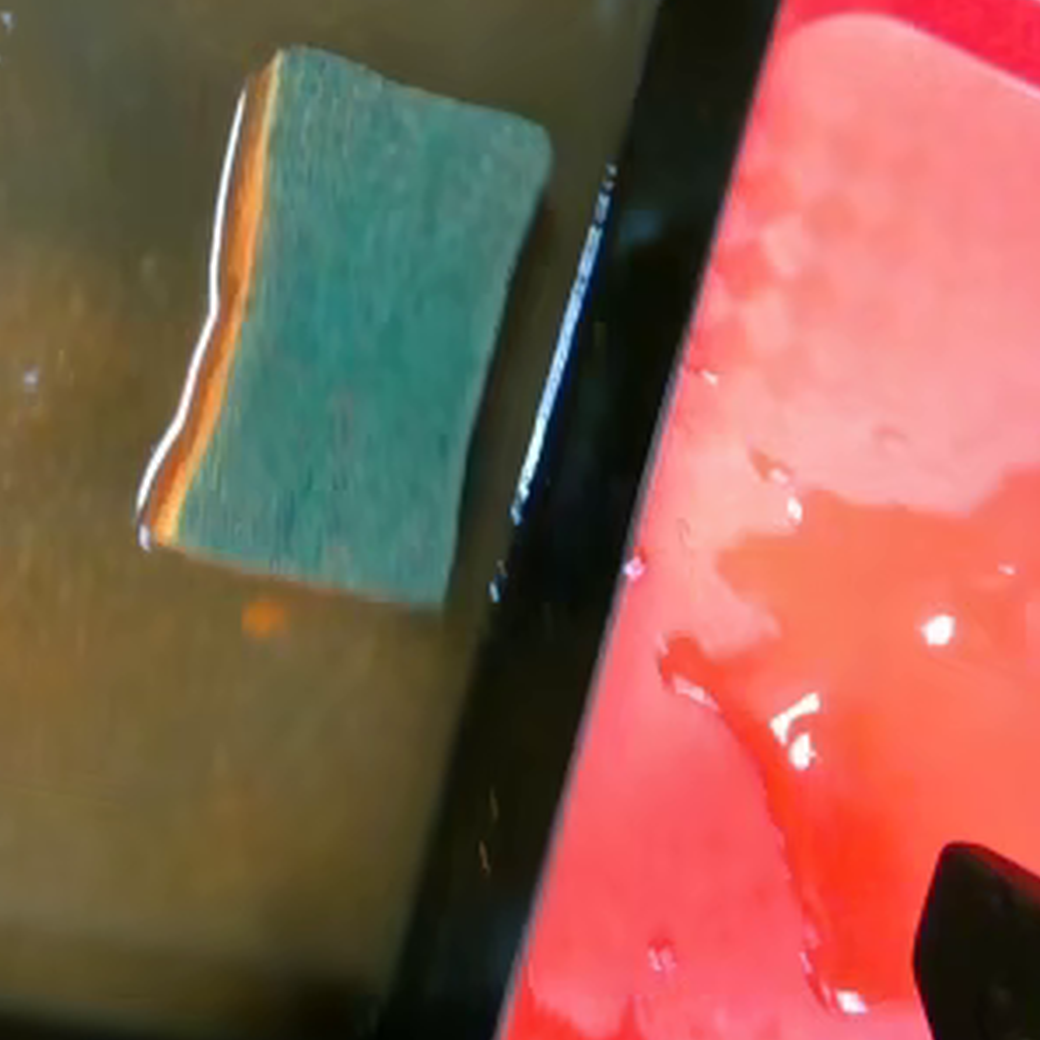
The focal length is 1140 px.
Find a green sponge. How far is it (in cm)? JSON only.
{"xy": [379, 176], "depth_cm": 19.8}
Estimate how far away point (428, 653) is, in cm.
23.7
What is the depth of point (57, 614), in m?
0.218
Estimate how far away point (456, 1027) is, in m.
0.224
